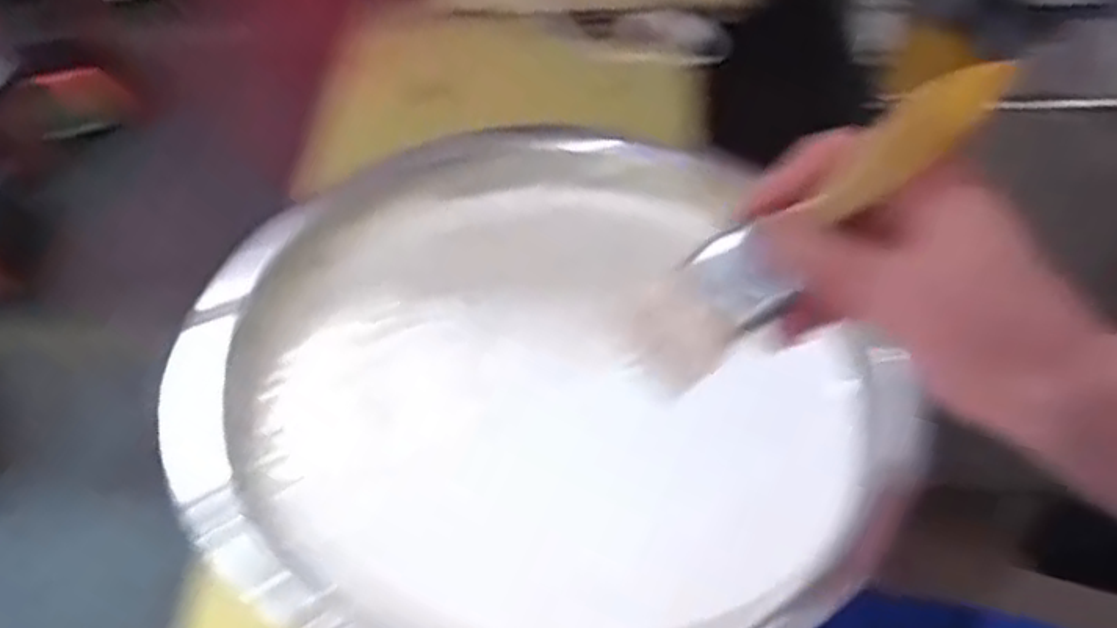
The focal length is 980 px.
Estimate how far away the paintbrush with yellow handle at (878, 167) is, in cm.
35.6
